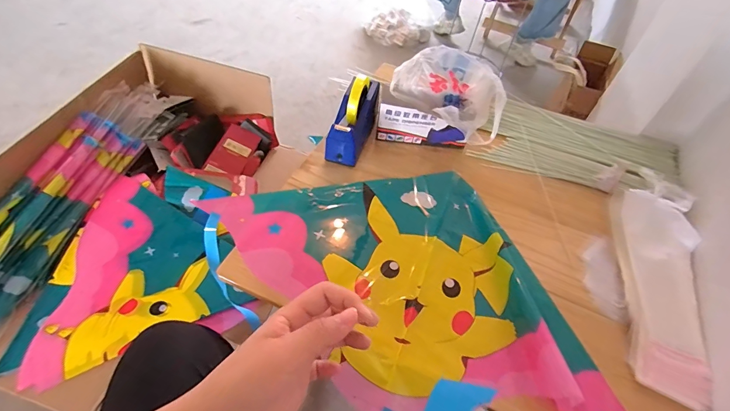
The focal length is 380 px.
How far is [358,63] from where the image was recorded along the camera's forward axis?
2.390m

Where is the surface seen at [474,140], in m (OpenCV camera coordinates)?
(0.251, -0.150, 0.890)

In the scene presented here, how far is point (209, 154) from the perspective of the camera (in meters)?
1.098

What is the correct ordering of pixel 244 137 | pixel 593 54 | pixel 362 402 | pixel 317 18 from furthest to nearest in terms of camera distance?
1. pixel 317 18
2. pixel 593 54
3. pixel 244 137
4. pixel 362 402

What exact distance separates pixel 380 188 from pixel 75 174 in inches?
29.34

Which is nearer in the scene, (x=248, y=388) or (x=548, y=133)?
(x=248, y=388)

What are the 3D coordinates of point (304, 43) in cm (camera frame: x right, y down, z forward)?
(-33.3, -88.4, 208.4)

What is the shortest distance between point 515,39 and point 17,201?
2290 millimetres

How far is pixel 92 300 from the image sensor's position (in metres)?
0.848

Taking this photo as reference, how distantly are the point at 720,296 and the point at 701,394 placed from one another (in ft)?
0.565

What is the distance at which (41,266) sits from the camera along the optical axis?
2.771 feet

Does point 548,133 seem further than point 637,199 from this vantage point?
Yes

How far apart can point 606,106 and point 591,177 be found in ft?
2.108

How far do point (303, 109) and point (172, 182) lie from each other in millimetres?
1166

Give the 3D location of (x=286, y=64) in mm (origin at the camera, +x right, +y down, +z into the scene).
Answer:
(-407, -725, 1960)

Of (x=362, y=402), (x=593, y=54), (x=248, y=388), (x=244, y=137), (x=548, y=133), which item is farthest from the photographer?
(x=593, y=54)

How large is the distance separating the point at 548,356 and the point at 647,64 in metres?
1.012

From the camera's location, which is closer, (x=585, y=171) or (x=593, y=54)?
(x=585, y=171)

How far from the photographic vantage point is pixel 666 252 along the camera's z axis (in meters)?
0.773

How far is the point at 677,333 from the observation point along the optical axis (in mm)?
724

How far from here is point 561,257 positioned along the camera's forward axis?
77.2 centimetres

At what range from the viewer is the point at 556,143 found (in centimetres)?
91.4

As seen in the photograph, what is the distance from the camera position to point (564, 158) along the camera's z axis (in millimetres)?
878
